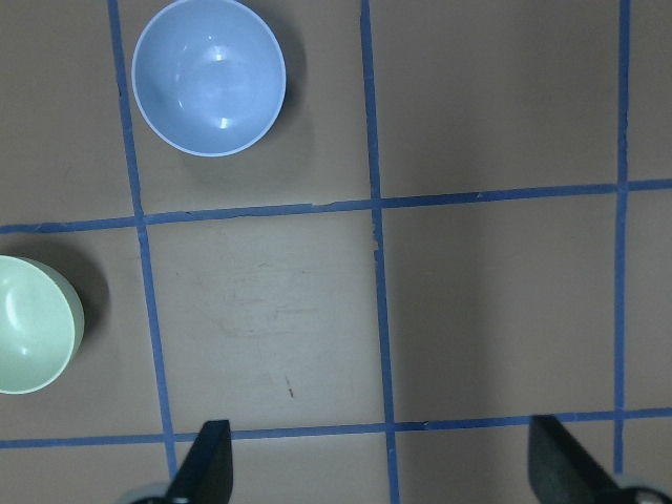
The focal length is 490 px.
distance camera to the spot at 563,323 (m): 0.50
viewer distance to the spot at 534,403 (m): 0.52
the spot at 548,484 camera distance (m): 0.13
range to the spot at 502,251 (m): 0.49
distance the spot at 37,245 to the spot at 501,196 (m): 0.48
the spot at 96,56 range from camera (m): 0.48
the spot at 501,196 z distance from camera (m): 0.48
